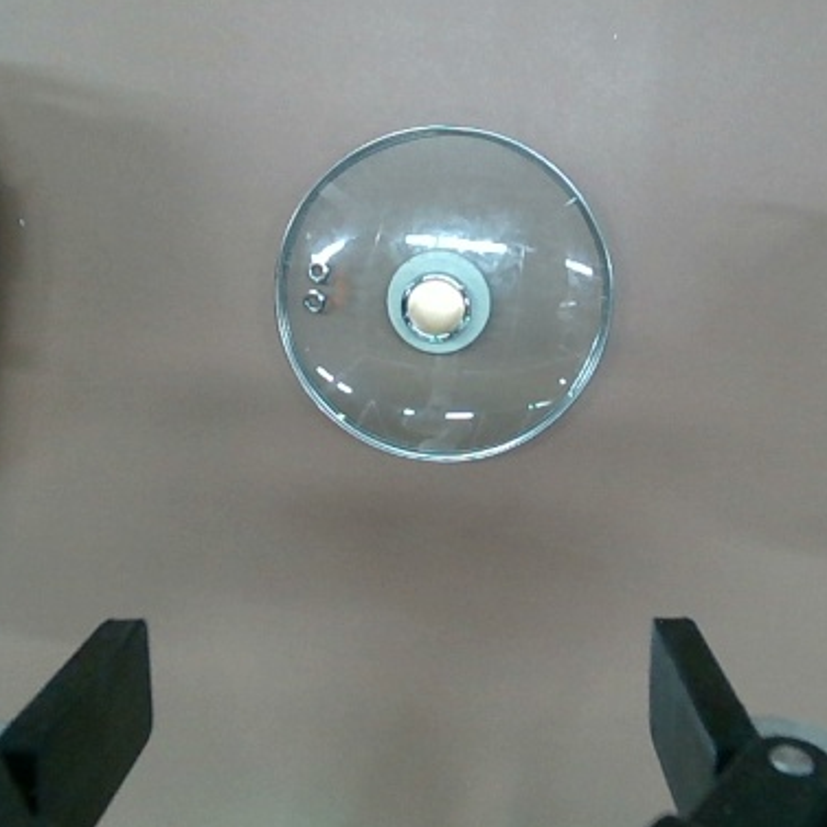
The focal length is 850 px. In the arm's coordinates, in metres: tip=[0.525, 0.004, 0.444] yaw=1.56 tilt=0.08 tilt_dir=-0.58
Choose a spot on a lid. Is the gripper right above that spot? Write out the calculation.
Lid: at (442, 297)
Going straight down, the gripper lands at: (467, 315)
Gap right in the picture ≈ -0.015 m
Gap up in the picture ≈ 0.014 m
Picture right, in the arm's axes = (cos(yaw), sin(yaw)) = (cos(1.56), sin(1.56)) = (0.011, 1.000)
Picture up, in the arm's axes = (-sin(yaw), cos(yaw)) = (-1.000, 0.011)
Move = gap right · picture right + gap up · picture up = -0.015 · (0.011, 1.000) + 0.014 · (-1.000, 0.011) = (-0.014, -0.015) m
New position = tip + move = (0.525, 0.004) + (-0.014, -0.015) = (0.511, -0.011) m
Length of the move = √((-0.014)² + (-0.015)²) = 0.021 m
Lined up (within 0.02 m)? 0.021 ≥ 0.02, so no
